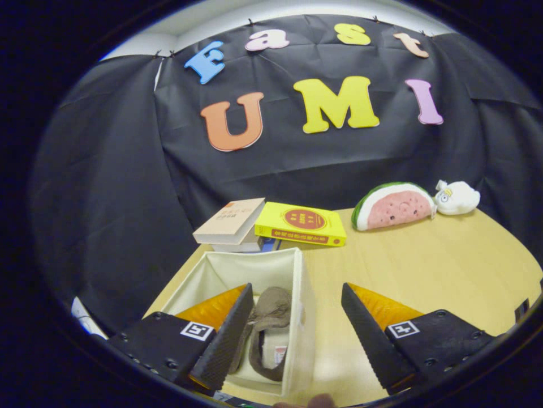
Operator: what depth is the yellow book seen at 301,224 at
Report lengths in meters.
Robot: 0.528 meters
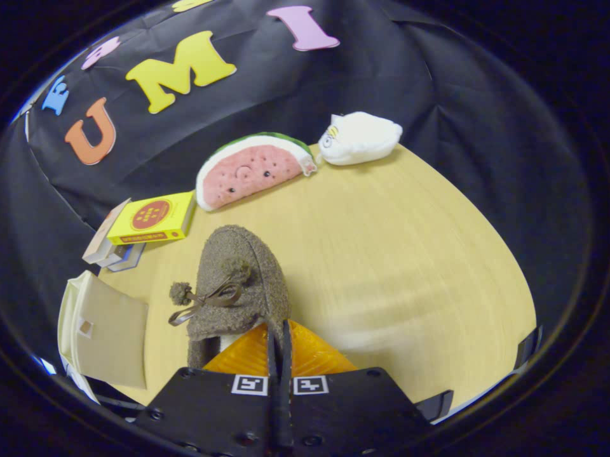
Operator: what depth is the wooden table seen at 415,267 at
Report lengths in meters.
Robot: 0.255 meters
